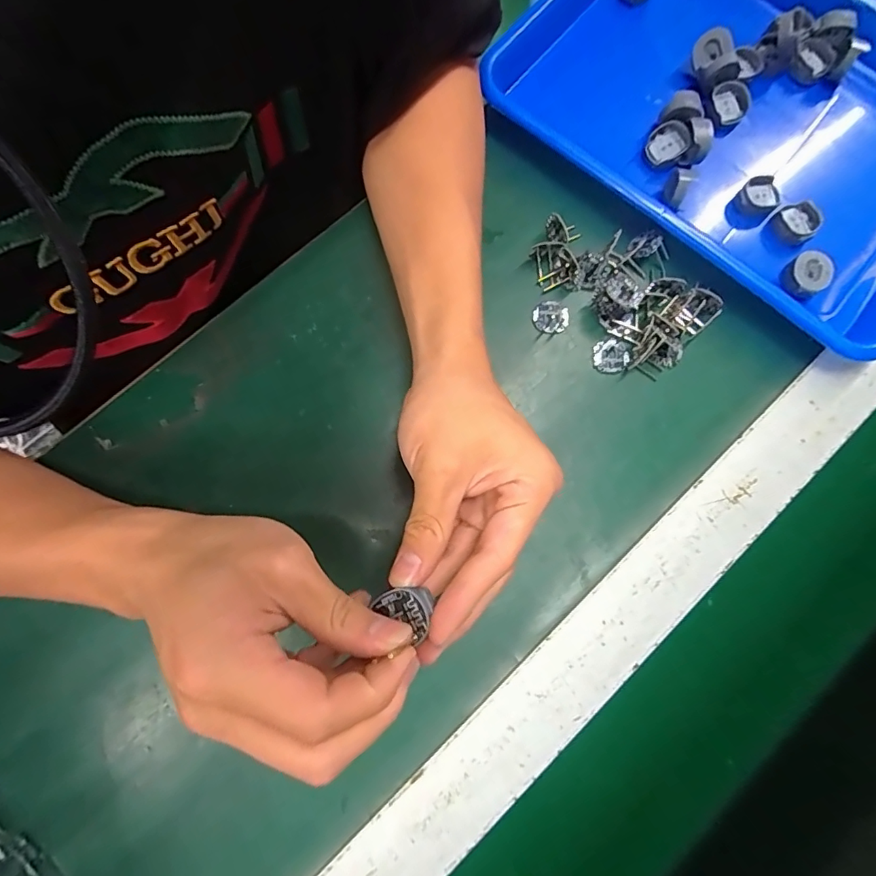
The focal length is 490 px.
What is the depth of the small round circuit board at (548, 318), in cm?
33.3
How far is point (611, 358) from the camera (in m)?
0.329
